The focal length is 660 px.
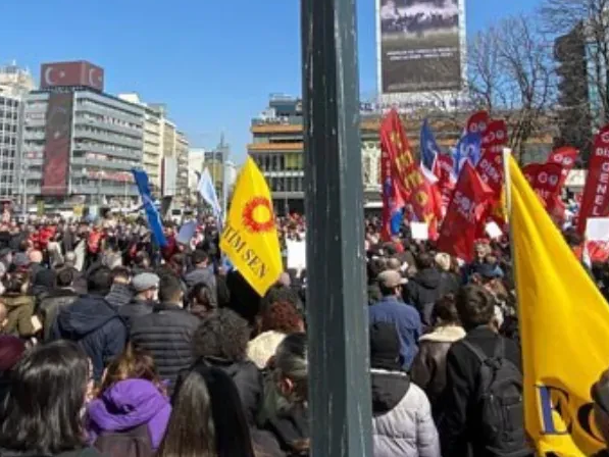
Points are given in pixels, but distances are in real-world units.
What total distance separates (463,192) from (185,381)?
7477 millimetres

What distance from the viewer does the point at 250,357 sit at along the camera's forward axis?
4.24m

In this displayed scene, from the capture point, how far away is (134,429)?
123 inches

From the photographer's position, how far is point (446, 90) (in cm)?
3308

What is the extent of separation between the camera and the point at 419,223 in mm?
13721

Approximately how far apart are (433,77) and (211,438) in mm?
34084

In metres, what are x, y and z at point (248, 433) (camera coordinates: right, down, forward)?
(-0.19, 0.71, 2.30)

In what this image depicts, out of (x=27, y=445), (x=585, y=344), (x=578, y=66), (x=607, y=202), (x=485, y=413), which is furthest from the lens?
(x=578, y=66)

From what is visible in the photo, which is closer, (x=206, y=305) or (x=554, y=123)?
(x=206, y=305)

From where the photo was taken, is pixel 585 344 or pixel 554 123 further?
pixel 554 123

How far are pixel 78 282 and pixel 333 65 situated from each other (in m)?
9.12

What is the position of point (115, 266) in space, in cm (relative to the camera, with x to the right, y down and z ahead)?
(-231, 48, 844)

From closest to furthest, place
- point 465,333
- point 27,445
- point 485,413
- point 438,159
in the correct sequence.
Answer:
point 27,445 < point 485,413 < point 465,333 < point 438,159

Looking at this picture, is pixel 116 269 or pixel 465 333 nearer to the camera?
pixel 465 333

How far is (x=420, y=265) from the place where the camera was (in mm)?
9906

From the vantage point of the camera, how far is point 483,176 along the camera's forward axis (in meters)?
11.8

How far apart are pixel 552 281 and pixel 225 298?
5.72 meters

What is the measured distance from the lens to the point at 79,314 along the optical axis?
19.2ft

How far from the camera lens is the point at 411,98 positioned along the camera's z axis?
36.5m

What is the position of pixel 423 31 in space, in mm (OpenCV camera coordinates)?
(6805, -11112, 37351)

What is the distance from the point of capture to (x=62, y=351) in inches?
99.9

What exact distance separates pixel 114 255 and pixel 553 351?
8148 millimetres

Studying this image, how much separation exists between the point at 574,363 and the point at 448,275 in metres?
6.12
